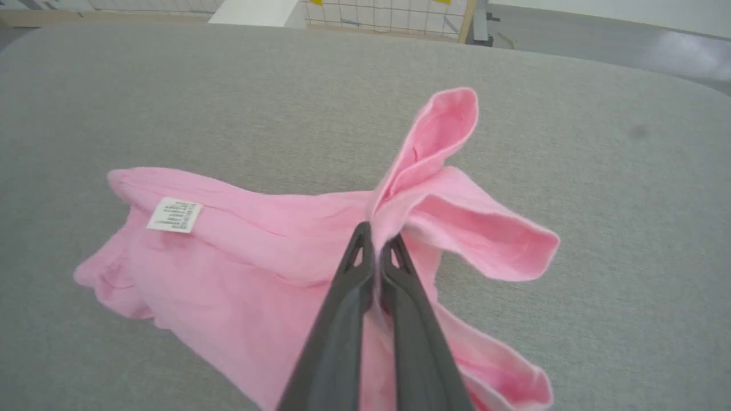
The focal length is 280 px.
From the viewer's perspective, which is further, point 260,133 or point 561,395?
point 260,133

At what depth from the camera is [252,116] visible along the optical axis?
27.8 cm

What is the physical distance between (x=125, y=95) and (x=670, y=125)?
0.572 metres

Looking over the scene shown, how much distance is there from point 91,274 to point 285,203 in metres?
0.137

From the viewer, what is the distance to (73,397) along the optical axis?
18.6 cm

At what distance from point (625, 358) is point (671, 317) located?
0.050m

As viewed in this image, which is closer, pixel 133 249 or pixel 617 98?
pixel 133 249

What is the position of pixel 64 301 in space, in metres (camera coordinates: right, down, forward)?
(-0.235, 0.076, 0.209)

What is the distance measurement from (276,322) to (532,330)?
6.49 inches

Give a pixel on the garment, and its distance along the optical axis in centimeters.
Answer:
(274, 228), 19.3 centimeters

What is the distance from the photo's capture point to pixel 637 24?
79.7 cm

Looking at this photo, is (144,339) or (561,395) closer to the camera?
(561,395)

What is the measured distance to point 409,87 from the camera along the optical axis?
29.2cm

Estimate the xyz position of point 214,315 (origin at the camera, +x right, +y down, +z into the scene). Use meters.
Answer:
(-0.088, 0.065, 0.163)

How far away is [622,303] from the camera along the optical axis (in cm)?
19.0

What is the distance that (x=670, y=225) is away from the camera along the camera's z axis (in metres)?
0.217

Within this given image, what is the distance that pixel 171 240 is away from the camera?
179mm

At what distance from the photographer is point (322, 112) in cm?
27.7
